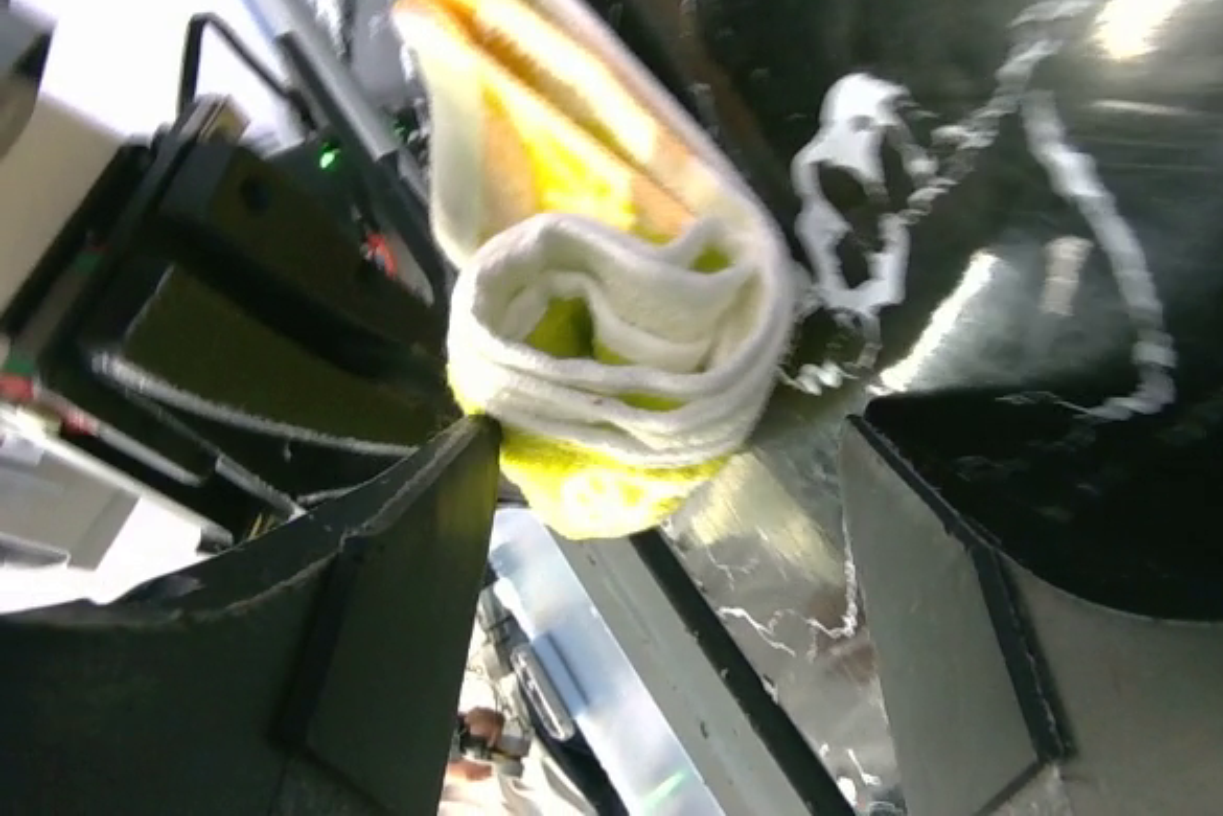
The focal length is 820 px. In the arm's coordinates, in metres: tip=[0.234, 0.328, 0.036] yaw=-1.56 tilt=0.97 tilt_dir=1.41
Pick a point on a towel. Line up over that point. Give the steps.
Towel: at (624, 298)
Spot straight below the gripper: (786, 365)
Error right in the image ≈ -0.009 m
Error up in the image ≈ 0.026 m
Image right, in the arm's axes = (cos(yaw), sin(yaw)) = (cos(-1.56), sin(-1.56)) = (0.011, -1.000)
Image up, in the arm's axes = (-sin(yaw), cos(yaw)) = (1.000, 0.011)
Move = error right · image right + error up · image up = -0.009 · (0.011, -1.000) + 0.026 · (1.000, 0.011) = (0.026, 0.009) m
Target = tip + move = (0.234, 0.328) + (0.026, 0.009) = (0.260, 0.337) m
Distance to move = √(0.026² + 0.009²) = 0.028 m
Lined up before the move (within 0.02 m)? 0.028 ≥ 0.02, so no
